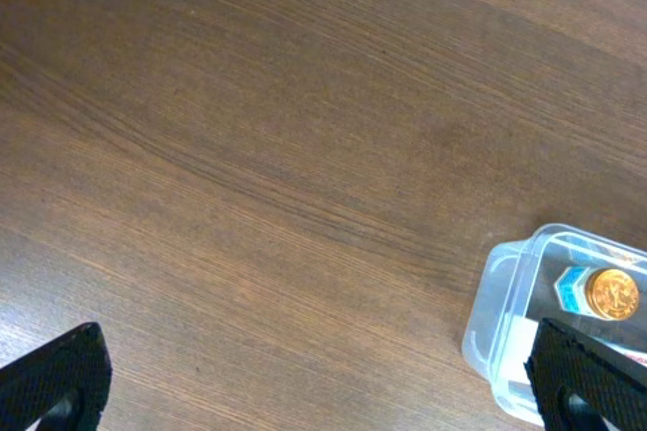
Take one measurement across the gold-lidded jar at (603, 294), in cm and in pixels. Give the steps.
True size ≈ 4.2 cm
Endpoints: (585, 294), (638, 294)
Size in the image = 638 − 585 = 53 px
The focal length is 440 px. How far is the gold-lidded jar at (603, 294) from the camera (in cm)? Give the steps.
Depth = focal length × true size / size in the image = 440 × 4.2 / 53 = 34.9 cm
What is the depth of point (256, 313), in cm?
38.2
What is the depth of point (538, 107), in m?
0.420
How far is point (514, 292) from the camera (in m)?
0.300
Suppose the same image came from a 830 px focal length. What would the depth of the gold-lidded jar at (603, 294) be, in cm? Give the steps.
Depth = focal length × true size / size in the image = 830 × 4.2 / 53 = 65.8 cm
